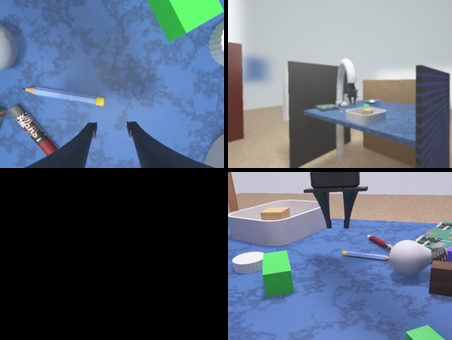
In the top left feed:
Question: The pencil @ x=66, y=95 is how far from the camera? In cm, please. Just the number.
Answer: 14.8

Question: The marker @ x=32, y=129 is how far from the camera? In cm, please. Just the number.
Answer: 14.9

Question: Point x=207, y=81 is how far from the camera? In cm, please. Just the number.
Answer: 15.6

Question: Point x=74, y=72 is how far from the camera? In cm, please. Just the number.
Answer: 15.5

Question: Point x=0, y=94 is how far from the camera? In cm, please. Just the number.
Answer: 15.8

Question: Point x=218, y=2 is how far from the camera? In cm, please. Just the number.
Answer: 11.5

